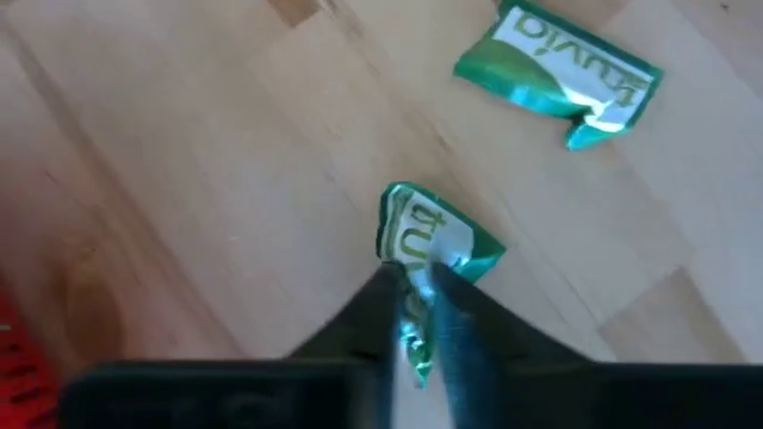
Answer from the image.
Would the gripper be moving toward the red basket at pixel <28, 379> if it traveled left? Yes
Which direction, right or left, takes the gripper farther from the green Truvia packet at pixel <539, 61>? left
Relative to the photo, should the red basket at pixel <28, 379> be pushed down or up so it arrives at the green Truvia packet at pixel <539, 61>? up
